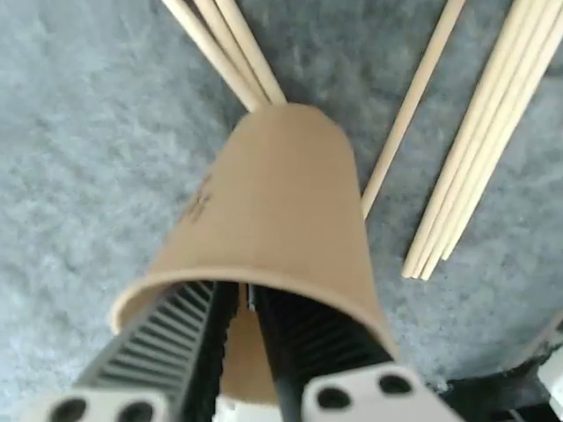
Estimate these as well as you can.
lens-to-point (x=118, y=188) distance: 181 mm
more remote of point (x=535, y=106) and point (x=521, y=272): Point (x=521, y=272)
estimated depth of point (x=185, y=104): 164 mm
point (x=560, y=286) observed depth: 212 mm
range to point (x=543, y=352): 233 mm
